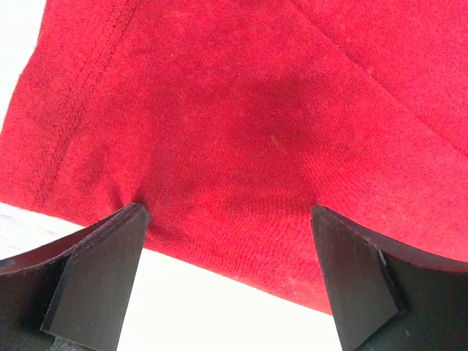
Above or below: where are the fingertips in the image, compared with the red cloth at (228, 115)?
below
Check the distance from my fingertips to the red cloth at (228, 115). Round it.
5 cm
